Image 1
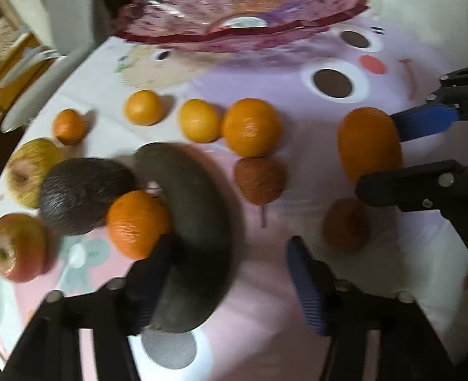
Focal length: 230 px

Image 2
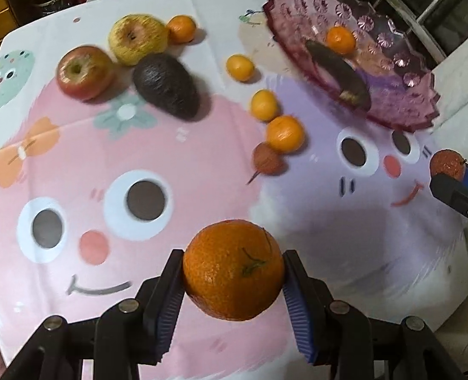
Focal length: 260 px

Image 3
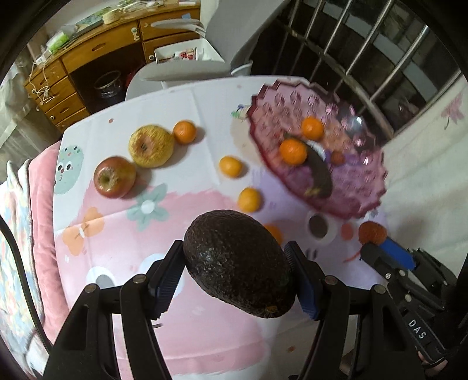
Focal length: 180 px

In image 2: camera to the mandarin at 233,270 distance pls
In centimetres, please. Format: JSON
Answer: {"estimate_cm": 9.3}
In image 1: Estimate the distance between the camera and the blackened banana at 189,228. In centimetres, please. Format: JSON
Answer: {"estimate_cm": 12.0}
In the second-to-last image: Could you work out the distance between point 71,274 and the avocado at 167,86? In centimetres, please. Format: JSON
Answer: {"estimate_cm": 20.4}
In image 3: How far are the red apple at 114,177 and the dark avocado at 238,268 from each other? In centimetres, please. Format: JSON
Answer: {"estimate_cm": 21.5}
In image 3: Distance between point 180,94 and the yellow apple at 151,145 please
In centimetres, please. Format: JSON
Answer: {"estimate_cm": 17.6}
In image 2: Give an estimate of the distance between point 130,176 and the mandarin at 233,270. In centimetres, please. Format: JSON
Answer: {"estimate_cm": 18.6}
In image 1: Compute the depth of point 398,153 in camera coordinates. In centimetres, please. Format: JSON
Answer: {"estimate_cm": 9.2}
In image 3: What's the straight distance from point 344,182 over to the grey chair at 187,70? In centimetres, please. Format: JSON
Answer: {"estimate_cm": 41.2}
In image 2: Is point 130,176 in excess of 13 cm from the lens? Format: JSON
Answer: {"estimate": true}
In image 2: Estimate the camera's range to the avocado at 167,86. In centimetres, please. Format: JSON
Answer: {"estimate_cm": 22.9}
